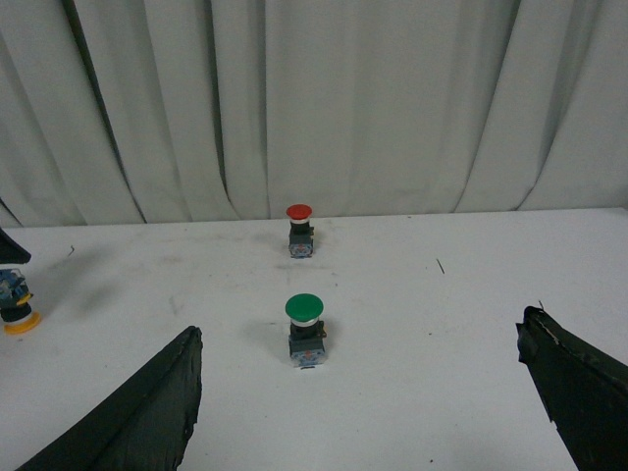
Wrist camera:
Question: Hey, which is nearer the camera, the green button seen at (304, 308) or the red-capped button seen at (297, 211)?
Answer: the green button

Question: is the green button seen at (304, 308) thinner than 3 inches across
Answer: yes

